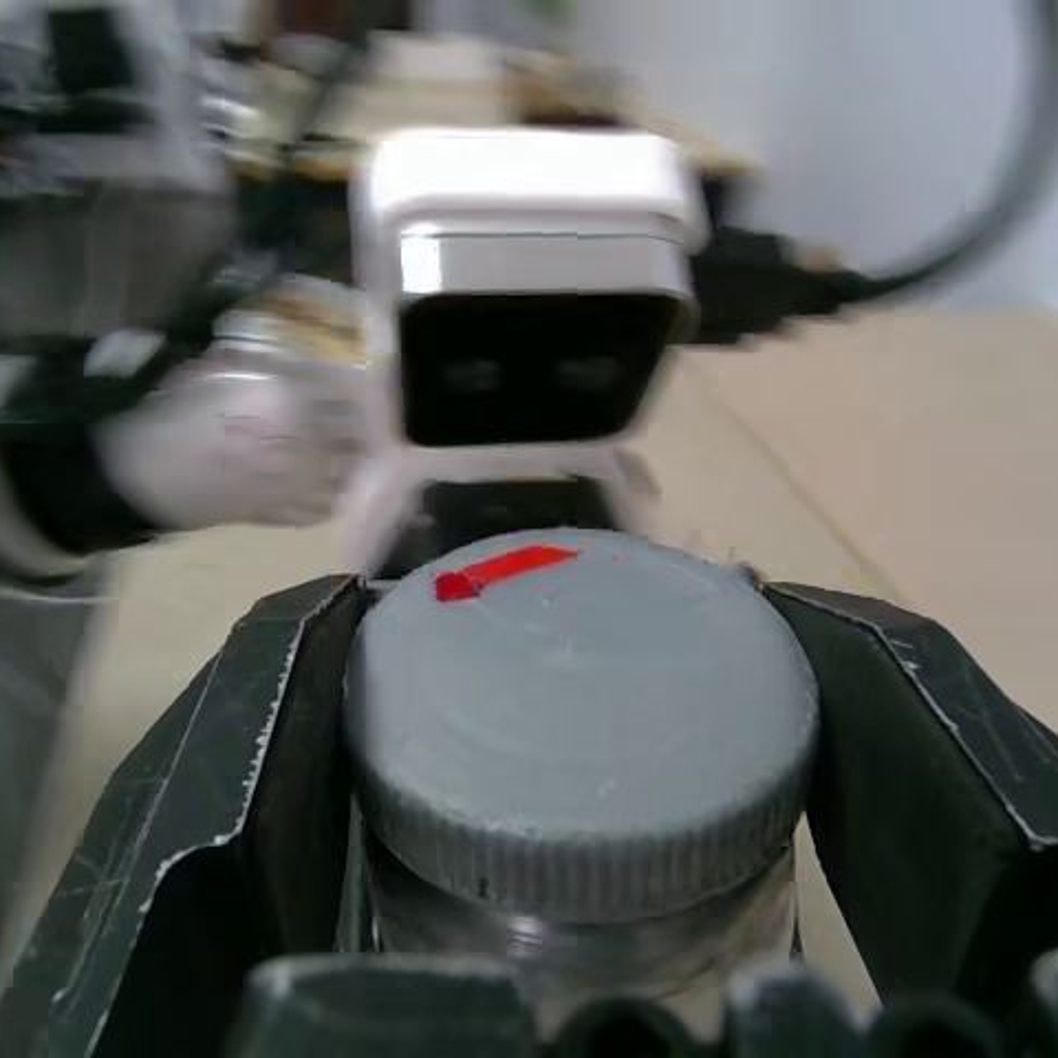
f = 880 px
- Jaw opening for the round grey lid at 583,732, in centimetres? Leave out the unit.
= 4.2
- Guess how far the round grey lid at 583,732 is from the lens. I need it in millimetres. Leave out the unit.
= 76
